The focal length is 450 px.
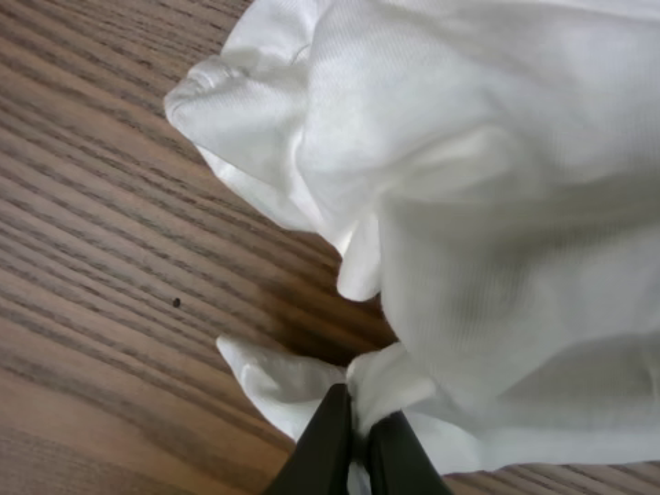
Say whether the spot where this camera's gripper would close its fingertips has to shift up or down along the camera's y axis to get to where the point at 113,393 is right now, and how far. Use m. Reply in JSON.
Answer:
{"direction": "down", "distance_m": 0.020}

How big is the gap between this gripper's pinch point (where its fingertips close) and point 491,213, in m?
0.057

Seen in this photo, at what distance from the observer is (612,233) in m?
0.107

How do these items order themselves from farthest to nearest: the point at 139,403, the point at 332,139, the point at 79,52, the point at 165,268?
the point at 139,403 > the point at 165,268 > the point at 79,52 > the point at 332,139

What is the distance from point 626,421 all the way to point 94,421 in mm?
184

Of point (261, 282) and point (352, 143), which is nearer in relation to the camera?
point (352, 143)

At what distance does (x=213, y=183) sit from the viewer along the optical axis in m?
0.135

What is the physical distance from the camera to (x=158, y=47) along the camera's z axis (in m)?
0.123

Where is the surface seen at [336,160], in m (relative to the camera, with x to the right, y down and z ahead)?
(0.002, -0.021, 0.105)

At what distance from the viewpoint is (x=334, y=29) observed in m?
0.096

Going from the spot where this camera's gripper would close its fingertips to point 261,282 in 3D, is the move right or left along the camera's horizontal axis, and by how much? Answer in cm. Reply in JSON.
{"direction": "left", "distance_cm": 2.8}

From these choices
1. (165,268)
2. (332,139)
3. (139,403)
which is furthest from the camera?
(139,403)

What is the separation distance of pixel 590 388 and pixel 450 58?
100mm

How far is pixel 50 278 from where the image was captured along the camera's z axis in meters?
0.153

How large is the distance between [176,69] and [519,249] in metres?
0.103

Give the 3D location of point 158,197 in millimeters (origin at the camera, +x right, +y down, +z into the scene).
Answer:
(-51, -15, 139)

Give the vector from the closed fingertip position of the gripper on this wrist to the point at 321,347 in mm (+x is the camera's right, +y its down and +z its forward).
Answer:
(-9, 0, 57)

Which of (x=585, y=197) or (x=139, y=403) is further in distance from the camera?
(x=139, y=403)

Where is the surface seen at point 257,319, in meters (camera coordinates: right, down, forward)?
(-0.024, 0.024, 0.150)

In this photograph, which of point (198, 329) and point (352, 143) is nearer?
point (352, 143)

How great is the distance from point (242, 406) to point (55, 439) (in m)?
0.078

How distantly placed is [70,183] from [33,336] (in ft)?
0.198

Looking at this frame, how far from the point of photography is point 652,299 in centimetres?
11.3

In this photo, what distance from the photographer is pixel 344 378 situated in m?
0.147

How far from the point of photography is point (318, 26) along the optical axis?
0.322 ft

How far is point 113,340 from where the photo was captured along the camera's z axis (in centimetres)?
15.9

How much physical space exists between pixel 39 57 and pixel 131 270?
65 millimetres
